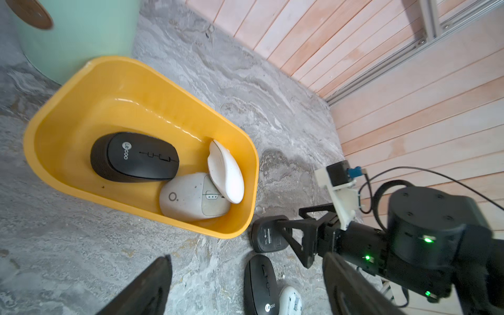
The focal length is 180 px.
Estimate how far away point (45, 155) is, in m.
0.16
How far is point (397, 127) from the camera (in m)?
0.65
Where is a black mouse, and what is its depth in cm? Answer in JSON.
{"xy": [268, 236], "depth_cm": 30.9}
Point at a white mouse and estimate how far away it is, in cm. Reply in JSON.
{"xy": [226, 172], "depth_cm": 25.1}
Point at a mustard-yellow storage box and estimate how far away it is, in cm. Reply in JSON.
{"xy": [82, 109], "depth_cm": 20.1}
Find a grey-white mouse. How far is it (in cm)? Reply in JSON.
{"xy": [190, 200], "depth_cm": 23.5}
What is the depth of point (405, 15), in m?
0.50
